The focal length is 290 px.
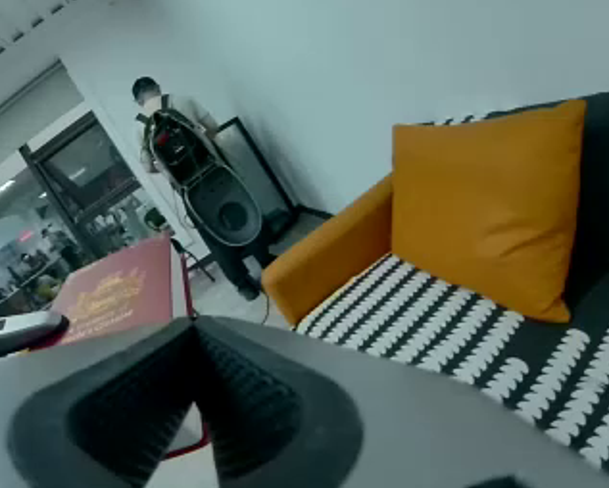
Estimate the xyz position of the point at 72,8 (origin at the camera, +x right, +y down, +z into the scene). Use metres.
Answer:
(-1.920, -2.013, 1.410)

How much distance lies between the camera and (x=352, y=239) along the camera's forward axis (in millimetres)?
905

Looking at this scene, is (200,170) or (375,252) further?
(200,170)

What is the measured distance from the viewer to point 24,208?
1963 mm

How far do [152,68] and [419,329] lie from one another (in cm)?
253.0

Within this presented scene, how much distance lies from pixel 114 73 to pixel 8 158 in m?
1.405

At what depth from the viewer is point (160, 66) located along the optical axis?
191.7 centimetres

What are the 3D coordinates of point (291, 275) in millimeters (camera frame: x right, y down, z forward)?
(-37, 91, 870)

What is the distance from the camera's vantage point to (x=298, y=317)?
3.004 feet

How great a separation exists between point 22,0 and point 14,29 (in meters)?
0.356

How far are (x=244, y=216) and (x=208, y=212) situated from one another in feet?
0.693

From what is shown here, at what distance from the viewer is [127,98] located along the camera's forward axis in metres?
1.901

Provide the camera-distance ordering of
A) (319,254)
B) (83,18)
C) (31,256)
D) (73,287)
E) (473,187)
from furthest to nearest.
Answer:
(31,256)
(83,18)
(319,254)
(473,187)
(73,287)

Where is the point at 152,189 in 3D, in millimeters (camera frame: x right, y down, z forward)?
(-1274, -429, 2215)

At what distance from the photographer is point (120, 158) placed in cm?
218.8

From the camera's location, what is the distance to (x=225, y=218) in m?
1.641

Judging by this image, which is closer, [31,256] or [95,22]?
[95,22]

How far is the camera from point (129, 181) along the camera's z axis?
7.464ft

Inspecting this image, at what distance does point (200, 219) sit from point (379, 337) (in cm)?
122.8

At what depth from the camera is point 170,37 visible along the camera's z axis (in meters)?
1.871

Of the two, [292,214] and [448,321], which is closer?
[448,321]

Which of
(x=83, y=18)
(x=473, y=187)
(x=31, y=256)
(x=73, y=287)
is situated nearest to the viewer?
(x=73, y=287)

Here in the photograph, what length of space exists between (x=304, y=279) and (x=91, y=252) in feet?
8.029
